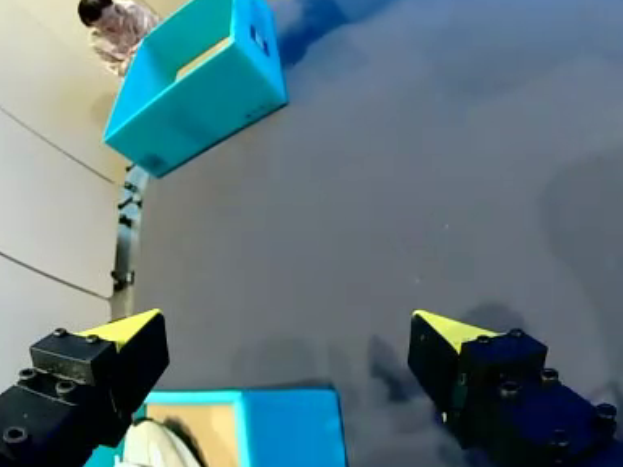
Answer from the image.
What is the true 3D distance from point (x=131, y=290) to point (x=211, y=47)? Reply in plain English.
Approximately 154.4 cm.

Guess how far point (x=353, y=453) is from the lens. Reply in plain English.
Maybe 27.8 cm.

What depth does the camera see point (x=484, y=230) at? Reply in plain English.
It's 30.1 cm away.

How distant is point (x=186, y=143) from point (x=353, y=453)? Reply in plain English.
Around 51.7 cm.

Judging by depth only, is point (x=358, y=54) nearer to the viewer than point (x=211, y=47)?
yep

